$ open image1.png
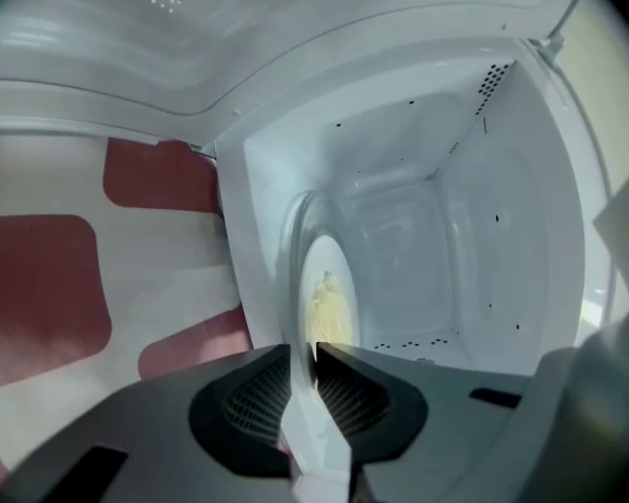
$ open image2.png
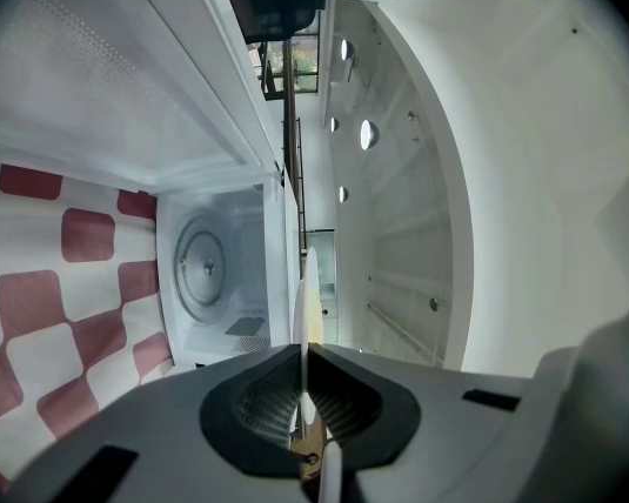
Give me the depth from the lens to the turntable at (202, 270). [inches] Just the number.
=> 13.9
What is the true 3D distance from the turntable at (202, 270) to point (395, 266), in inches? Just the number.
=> 206.6
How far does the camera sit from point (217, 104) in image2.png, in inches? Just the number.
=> 3.7
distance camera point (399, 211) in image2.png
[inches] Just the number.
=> 177.6
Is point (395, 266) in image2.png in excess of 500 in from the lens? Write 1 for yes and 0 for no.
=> 0
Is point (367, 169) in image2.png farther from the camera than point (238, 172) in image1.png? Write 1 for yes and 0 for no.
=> 1
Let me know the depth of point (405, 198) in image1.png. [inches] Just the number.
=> 11.3
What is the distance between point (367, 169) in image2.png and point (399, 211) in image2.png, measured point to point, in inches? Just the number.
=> 90.3
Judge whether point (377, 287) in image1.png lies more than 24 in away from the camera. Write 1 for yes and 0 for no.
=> 0
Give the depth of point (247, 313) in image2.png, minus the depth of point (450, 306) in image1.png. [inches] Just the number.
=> 7.2
